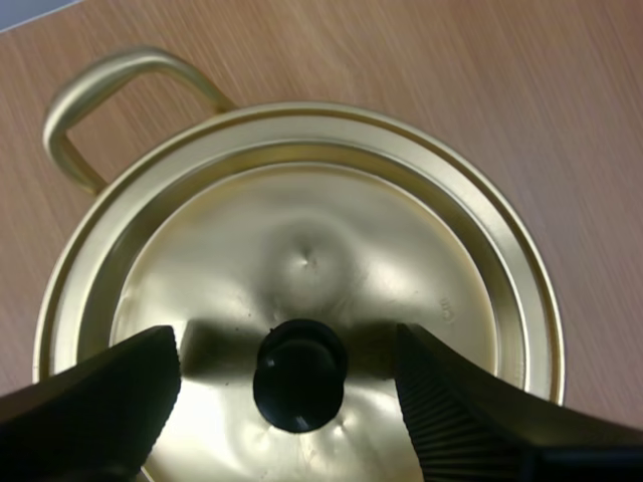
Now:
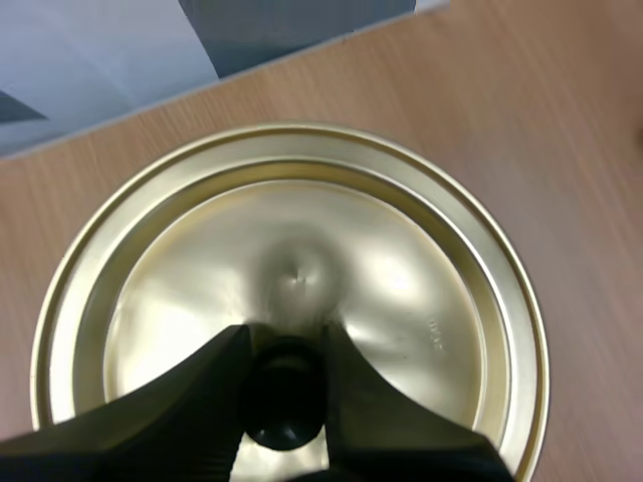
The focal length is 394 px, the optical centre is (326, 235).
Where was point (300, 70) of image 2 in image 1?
out of view
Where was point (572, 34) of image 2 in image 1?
out of view
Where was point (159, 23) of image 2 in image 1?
out of view
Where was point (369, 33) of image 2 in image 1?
out of view
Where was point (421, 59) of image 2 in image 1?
out of view
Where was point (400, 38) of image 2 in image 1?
out of view
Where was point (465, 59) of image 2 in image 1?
out of view
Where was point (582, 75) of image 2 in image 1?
out of view
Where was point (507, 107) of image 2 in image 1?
out of view
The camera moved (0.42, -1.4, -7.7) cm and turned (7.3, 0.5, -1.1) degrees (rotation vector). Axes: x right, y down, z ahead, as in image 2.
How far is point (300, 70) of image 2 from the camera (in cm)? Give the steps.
In image 1: out of view, so can't triangulate
Depth by eye ≈ 31.7 cm
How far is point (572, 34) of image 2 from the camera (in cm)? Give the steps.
In image 1: out of view, so can't triangulate
Depth by eye ≈ 33.6 cm
